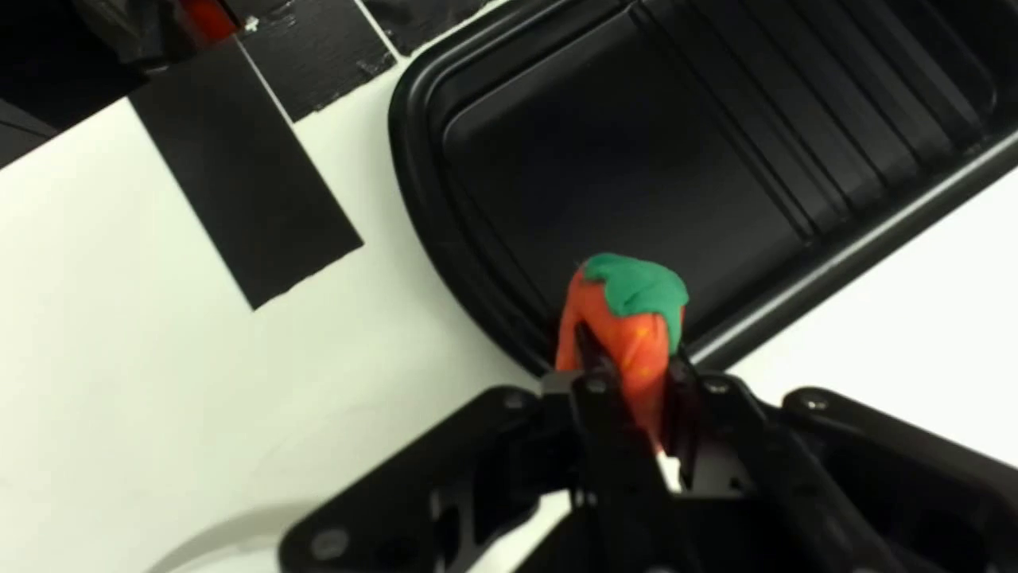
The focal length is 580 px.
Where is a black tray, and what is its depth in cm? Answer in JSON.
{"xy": [736, 140], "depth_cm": 23.5}
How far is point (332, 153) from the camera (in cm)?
23.5
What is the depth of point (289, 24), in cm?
24.3
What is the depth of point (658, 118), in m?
0.236
